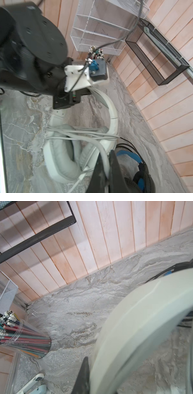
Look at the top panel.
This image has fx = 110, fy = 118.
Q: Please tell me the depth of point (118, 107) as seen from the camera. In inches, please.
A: Around 26.6 in.
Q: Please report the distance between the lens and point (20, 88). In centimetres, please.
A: About 18.7 cm.
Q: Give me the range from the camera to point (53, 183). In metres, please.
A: Point (53, 183) sits about 0.382 m away.
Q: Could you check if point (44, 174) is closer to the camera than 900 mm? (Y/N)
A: Y.
